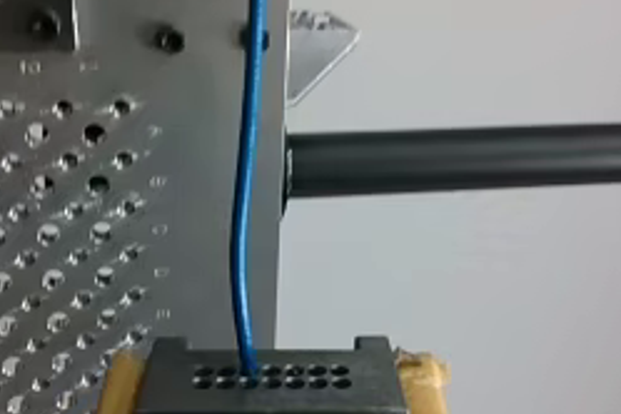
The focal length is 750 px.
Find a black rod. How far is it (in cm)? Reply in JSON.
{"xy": [532, 155], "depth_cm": 33.0}
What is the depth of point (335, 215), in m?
0.348
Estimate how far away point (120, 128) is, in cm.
27.8
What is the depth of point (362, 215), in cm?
35.0
